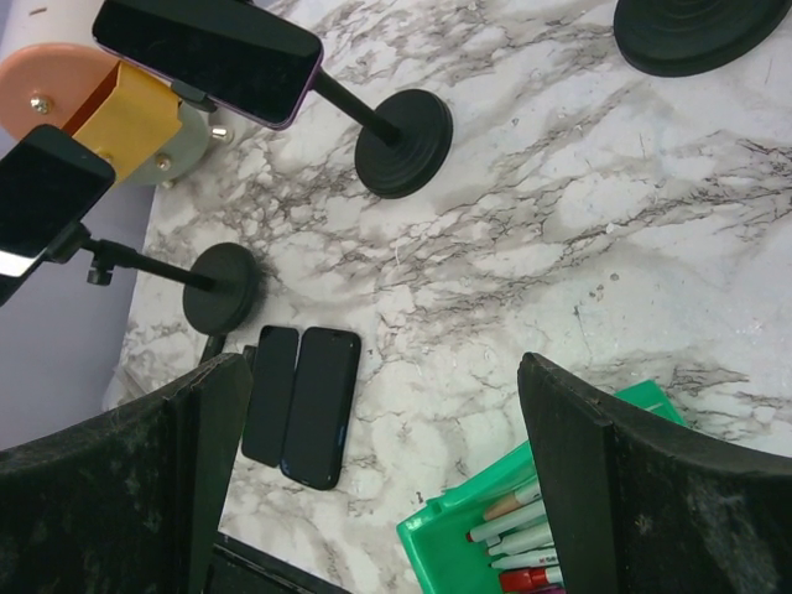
**Which of the image's two halves, left or right, should you print if you want the black phone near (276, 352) in the print?
(1) right (2) left**
(2)

**Before grasping, the arm should get the black phone into the image centre. Should the camera yaw right or left?
(1) right (2) left**
(2)

